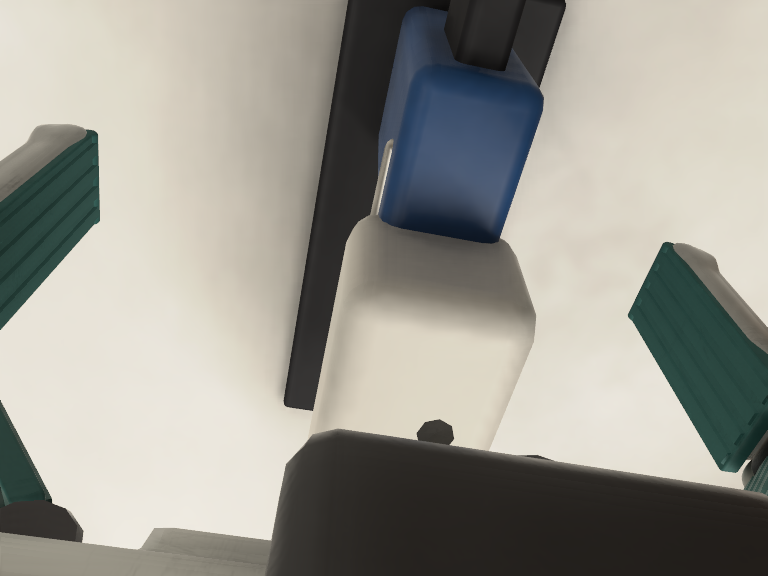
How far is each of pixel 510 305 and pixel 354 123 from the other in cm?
11.9

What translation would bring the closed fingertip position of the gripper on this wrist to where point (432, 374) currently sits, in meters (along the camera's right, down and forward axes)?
(0.012, 0.038, -0.002)

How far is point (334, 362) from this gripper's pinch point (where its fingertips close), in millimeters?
37

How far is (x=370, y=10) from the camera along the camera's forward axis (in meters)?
0.23

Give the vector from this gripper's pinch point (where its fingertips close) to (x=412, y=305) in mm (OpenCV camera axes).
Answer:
(7, 20, -11)

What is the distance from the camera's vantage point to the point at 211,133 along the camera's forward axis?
0.26m

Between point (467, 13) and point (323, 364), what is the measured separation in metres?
0.11

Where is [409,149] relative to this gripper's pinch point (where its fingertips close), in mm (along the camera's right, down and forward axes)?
(7, -21, 2)

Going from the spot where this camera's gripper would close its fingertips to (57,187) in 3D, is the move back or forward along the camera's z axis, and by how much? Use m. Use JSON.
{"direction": "back", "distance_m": 0.033}

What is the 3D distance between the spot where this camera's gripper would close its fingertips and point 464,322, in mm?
32

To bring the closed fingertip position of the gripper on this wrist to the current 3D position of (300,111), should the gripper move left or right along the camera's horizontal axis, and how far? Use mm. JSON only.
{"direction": "left", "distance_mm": 33}

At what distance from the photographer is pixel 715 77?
25.3cm

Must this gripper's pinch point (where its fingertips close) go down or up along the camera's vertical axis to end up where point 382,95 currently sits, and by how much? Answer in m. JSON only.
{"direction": "up", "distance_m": 0.057}

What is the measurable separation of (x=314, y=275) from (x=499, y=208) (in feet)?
0.41

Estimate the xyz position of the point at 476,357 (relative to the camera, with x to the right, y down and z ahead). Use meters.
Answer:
(0.023, 0.018, 0.167)

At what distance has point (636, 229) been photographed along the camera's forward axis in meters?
0.29

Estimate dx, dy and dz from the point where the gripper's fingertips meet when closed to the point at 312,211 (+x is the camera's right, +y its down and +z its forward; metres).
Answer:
(-0.031, -0.017, 0.110)

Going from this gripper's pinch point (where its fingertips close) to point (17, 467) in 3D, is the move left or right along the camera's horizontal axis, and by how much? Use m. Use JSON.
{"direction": "left", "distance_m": 0.042}

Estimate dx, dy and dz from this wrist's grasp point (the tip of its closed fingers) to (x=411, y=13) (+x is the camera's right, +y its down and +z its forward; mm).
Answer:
(9, -78, 53)

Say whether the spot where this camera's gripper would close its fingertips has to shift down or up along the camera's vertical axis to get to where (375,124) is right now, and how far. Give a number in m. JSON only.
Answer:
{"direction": "up", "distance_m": 0.048}
